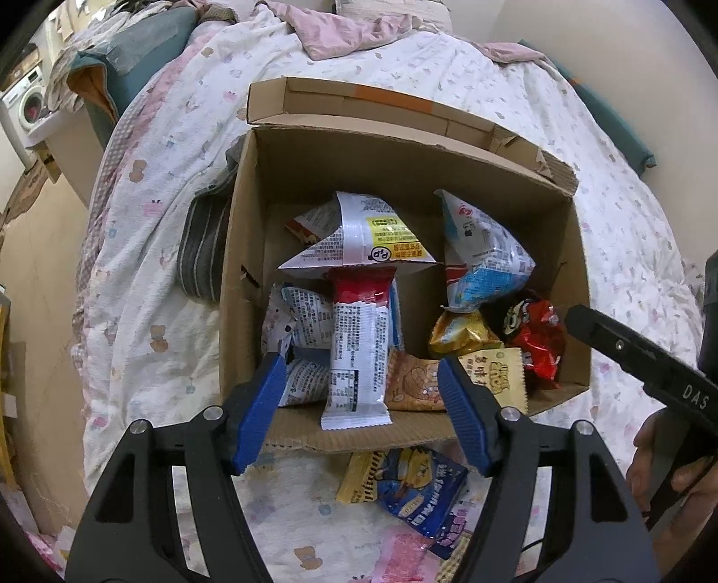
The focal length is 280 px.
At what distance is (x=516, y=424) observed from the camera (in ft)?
0.213

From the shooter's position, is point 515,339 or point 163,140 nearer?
point 515,339

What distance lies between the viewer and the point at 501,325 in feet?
0.736

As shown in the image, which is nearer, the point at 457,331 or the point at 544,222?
the point at 457,331

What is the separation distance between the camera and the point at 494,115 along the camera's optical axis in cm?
45.4

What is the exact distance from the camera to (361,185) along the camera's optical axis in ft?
0.685

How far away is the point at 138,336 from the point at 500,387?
30.2 cm

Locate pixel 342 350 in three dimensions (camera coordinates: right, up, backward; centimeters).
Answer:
(-1.1, -3.6, -15.9)

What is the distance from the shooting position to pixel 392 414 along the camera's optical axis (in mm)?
175

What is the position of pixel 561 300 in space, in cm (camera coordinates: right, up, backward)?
(19.2, -1.2, -21.4)

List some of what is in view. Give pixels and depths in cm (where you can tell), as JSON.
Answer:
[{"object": "white-and-red bar", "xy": [357, 359], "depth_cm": 16.0}, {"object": "bed", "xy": [180, 224]}, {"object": "cardboard box", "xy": [579, 287], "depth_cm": 19.2}, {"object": "blue-and-yellow packet", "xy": [404, 493], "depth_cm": 16.5}]

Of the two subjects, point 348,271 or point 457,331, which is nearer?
point 348,271

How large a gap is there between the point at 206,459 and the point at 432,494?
196 millimetres

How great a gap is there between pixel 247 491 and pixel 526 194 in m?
0.335

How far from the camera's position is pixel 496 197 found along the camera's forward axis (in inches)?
8.52

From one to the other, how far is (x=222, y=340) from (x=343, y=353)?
0.232 ft

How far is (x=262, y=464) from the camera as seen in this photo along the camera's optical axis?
16.5 centimetres

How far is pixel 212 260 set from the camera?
207 mm
